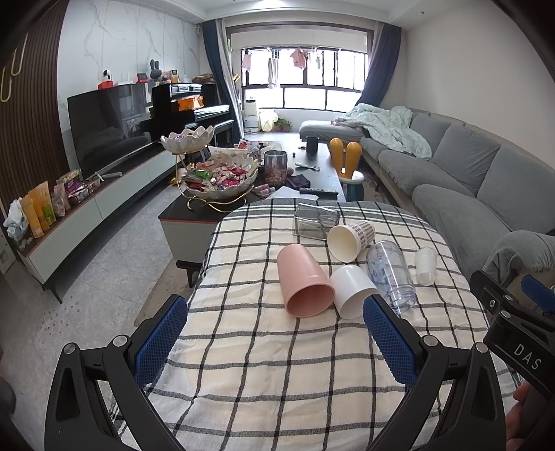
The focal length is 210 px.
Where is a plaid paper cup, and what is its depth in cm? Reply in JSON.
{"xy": [350, 239], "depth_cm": 37.1}
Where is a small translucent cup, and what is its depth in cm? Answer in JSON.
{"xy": [426, 265], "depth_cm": 33.2}
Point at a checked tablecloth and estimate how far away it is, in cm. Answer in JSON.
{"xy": [278, 364], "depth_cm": 24.5}
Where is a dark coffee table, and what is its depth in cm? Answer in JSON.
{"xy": [323, 173], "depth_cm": 103.3}
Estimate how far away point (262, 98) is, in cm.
395.3
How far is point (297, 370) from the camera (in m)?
0.237
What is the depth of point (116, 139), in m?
1.413
